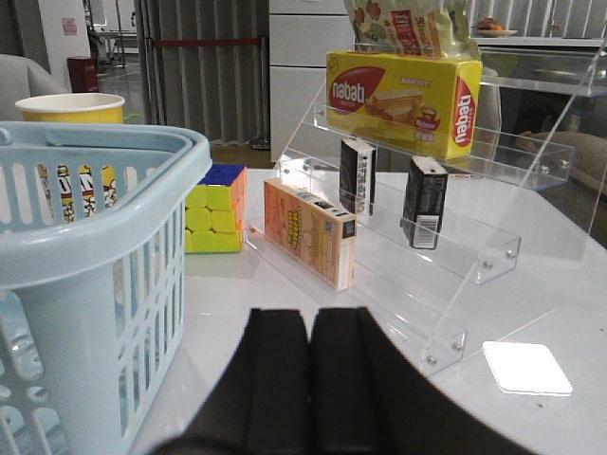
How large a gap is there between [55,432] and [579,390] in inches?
14.90

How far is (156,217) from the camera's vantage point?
0.242 m

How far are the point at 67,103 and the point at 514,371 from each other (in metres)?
0.582

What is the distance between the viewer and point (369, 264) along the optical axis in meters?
0.563

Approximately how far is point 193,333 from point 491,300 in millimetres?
310

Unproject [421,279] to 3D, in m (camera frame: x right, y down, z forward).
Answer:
(0.139, 0.072, 0.536)

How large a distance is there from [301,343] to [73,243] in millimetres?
139

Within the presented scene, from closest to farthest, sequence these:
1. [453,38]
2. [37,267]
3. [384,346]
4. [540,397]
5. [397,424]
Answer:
[397,424] → [384,346] → [37,267] → [540,397] → [453,38]

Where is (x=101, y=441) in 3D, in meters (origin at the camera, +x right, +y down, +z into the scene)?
(-0.116, 0.131, 0.275)

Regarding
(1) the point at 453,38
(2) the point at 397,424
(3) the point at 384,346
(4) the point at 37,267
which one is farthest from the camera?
(1) the point at 453,38

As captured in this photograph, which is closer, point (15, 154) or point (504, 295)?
point (15, 154)

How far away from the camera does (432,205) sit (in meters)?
0.415

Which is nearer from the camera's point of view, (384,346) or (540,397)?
(384,346)

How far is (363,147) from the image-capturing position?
48.9 cm

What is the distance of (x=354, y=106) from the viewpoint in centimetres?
54.8

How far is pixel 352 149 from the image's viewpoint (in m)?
0.487

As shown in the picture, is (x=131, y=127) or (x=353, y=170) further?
(x=353, y=170)

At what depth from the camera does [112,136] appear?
38.4 centimetres

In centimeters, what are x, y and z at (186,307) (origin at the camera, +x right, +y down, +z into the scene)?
(-11.6, 9.3, 47.7)

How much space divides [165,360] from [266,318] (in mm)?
288

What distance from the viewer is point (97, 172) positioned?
39.1 cm

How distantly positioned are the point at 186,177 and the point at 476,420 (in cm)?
24.7

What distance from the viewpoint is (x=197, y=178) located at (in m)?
0.319
